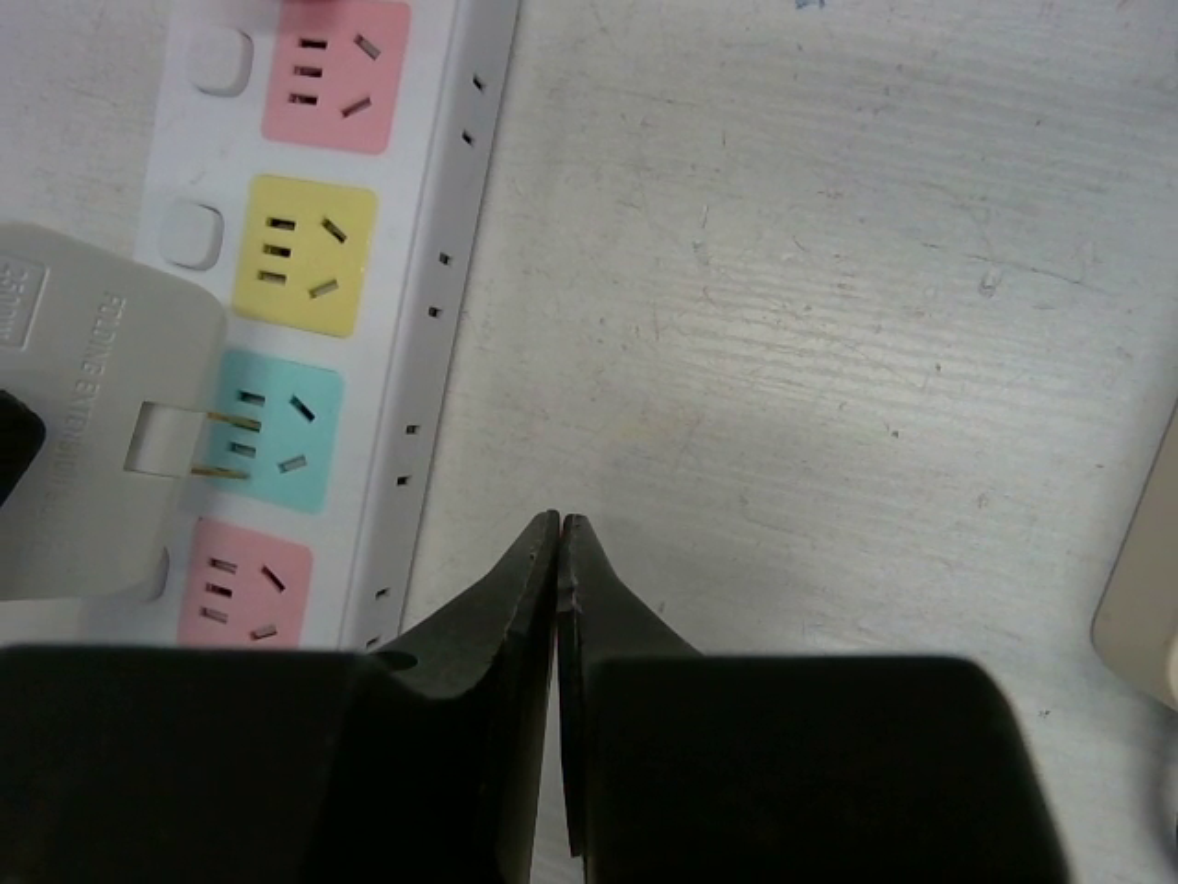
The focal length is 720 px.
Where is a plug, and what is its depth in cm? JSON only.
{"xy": [113, 341], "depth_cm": 13.7}
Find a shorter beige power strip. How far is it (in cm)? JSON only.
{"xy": [1134, 630], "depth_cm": 14.2}
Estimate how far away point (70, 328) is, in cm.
13.0
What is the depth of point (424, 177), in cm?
16.0
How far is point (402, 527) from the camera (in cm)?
18.4
